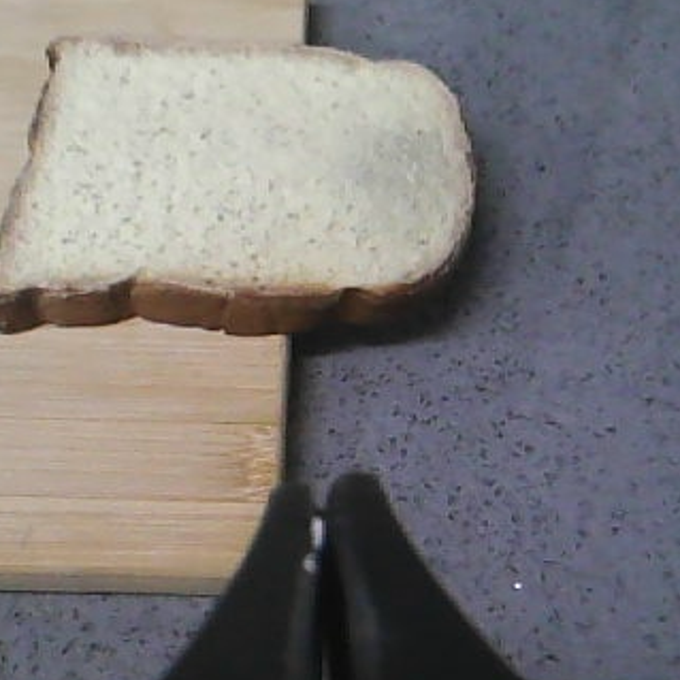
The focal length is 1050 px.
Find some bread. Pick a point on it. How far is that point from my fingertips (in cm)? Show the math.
Where the fingertips would meet: at (342, 561), depth ≈ 11.7 cm
Bread: at (239, 190), depth ≈ 31.3 cm
Forward = object depth - fingertip depth = 31.3 - 11.7 = 19.6 cm
Right of the fingertips ≈ -2.5 cm
Down from the fingertips ≈ -5.7 cm
Straight-line distance = √(forward² + right² + down²) = √(19.6² + (-2.5)² + (-5.7)²) = 20.6 cm
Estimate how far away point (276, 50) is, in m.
0.348
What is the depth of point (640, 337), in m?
0.321
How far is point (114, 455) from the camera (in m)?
0.279
